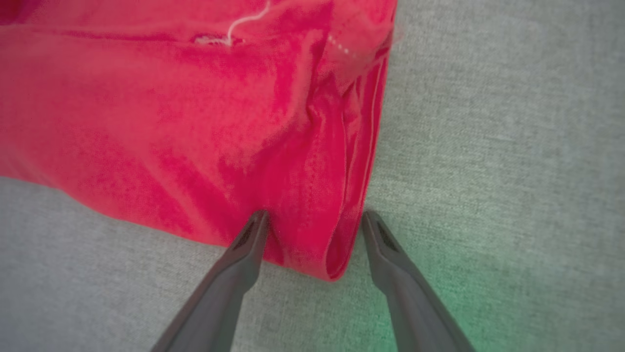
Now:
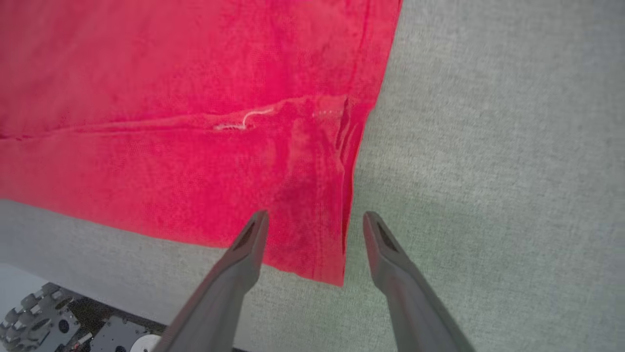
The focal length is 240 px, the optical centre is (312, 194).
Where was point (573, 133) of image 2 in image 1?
out of view
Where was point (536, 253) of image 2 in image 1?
out of view
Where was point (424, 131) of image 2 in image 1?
[505, 302]
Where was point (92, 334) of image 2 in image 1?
out of view
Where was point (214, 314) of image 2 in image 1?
on the gripper
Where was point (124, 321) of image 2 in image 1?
out of view
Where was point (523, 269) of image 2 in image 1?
out of view
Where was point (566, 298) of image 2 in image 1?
out of view
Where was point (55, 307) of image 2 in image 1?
out of view
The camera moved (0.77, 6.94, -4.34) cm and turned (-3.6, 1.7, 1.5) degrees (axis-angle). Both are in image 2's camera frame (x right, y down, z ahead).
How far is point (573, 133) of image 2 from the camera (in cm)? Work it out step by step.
In image 1: out of view, so can't triangulate
Depth by eye: about 12.7 cm
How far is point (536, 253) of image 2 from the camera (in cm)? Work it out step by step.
In image 1: out of view, so can't triangulate
Depth by eye: about 13.1 cm
